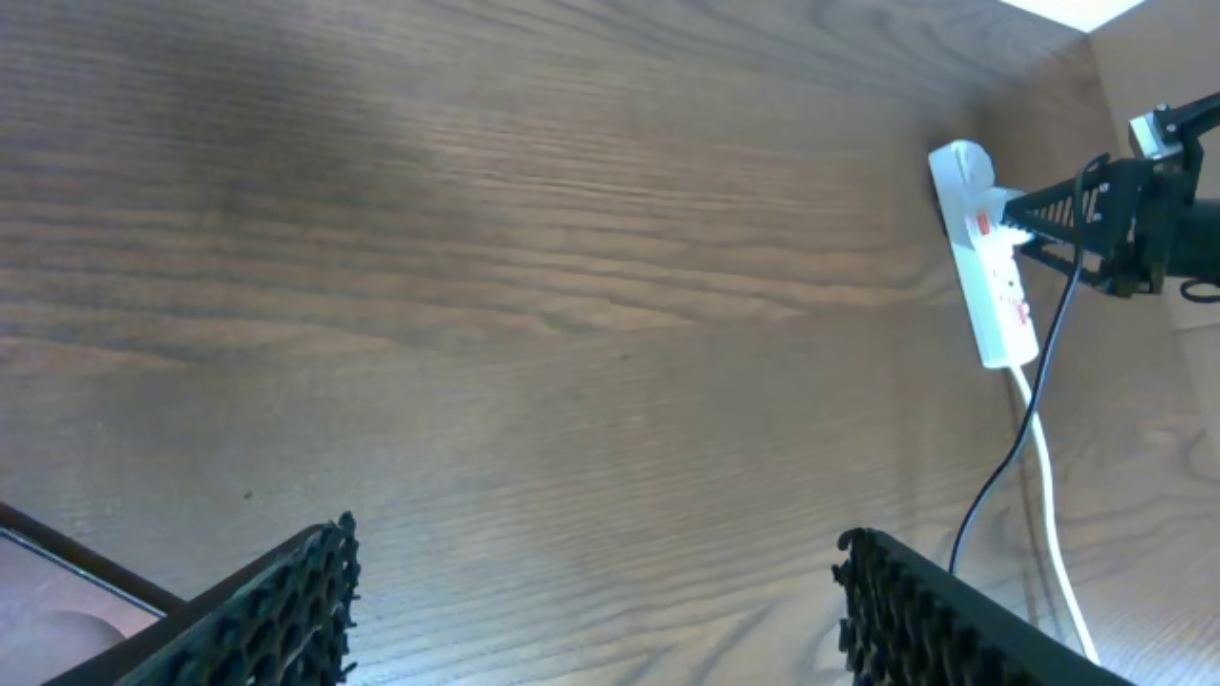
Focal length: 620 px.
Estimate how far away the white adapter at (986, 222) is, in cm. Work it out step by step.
True size ≈ 20.6 cm
Endpoints: (967, 141), (1021, 365)
Apparent size = √((1021 − 967)² + (365 − 141)²) = 230 px
Depth = focal length × true size ÷ apparent size = 620 × 20.6 ÷ 230 = 55.5 cm
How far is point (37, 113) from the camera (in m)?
0.250
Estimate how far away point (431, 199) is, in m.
0.326
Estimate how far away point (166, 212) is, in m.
0.265
